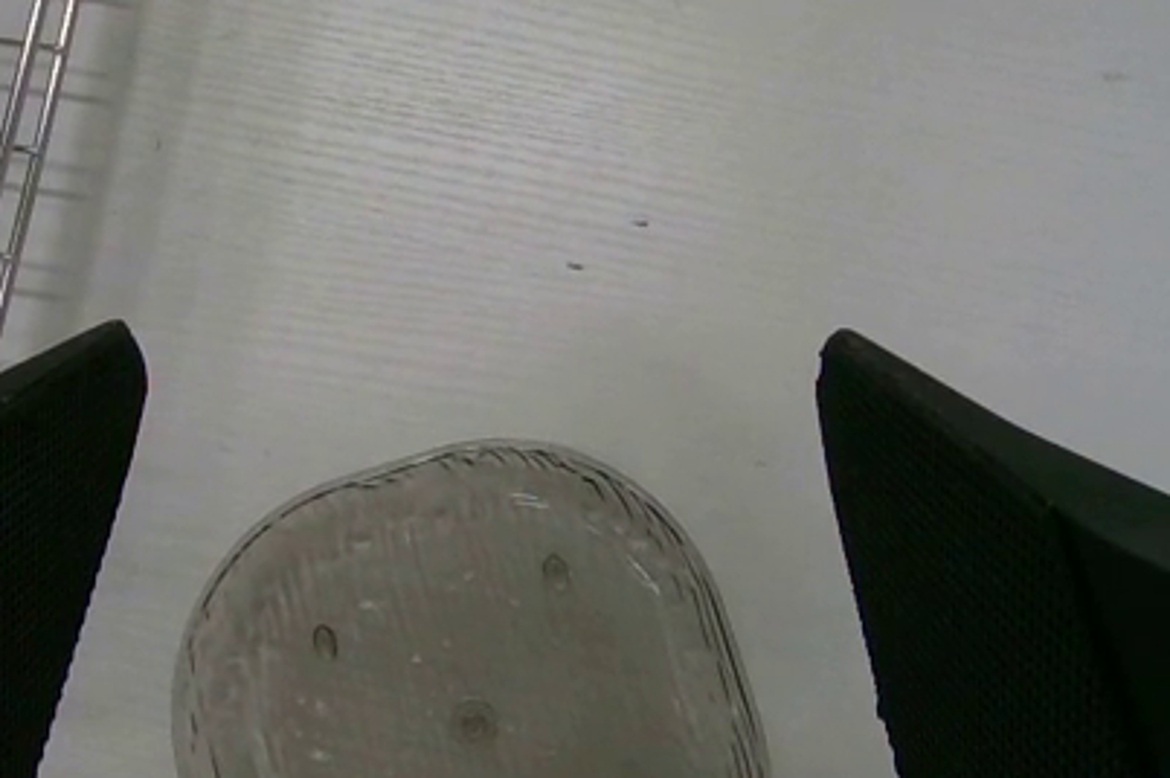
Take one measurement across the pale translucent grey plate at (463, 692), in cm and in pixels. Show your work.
Real span ≈ 14.8 cm
Opposite edges: (178, 676), (744, 676)
Apparent span = 744 − 178 = 566 px
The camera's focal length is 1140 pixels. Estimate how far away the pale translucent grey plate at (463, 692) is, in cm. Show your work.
Distance = focal length × real span / apparent span = 1140 × 14.8 / 566 = 29.8 cm
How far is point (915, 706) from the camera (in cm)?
11.3
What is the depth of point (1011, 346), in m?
0.31
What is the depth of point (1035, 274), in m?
0.32
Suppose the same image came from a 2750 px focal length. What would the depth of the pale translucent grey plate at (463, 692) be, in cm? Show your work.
Distance = focal length × real span / apparent span = 2750 × 14.8 / 566 = 71.9 cm
